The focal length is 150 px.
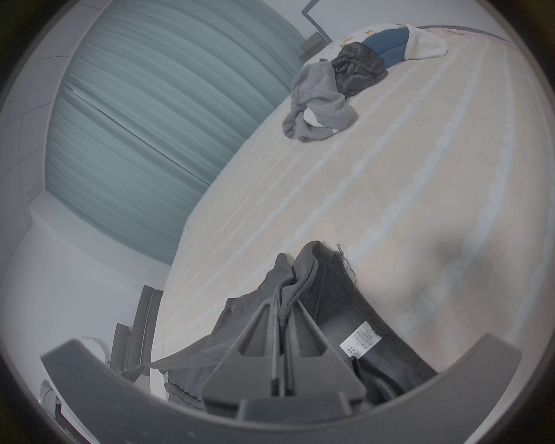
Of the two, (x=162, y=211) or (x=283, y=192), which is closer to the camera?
(x=283, y=192)

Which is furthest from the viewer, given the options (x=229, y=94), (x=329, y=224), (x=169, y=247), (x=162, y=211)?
(x=169, y=247)

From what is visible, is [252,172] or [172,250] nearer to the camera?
[252,172]

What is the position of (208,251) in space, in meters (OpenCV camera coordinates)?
(-0.214, 0.089, 0.436)

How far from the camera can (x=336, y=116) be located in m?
0.223

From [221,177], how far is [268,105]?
2.772 ft

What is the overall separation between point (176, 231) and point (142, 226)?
19.58 inches

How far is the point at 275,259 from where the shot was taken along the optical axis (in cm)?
21.2

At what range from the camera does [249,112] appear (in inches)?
44.91

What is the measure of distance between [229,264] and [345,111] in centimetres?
37.2

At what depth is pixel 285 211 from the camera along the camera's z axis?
249 mm

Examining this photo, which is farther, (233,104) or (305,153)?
(233,104)

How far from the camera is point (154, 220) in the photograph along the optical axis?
158.5cm

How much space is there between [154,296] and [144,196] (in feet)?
4.451

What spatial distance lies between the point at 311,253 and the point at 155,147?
1696 mm

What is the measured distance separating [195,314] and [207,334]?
0.327ft

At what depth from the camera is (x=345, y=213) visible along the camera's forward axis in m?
0.166

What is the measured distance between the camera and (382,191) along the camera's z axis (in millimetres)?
142

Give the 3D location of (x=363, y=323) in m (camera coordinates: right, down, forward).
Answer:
(0.071, 0.083, 0.098)

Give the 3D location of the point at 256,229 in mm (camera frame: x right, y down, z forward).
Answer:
(-41, 15, 290)

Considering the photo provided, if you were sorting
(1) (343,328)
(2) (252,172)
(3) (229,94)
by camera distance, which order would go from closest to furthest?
(1) (343,328) < (2) (252,172) < (3) (229,94)

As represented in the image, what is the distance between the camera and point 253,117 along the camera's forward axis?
3.871 ft

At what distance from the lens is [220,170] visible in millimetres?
1418
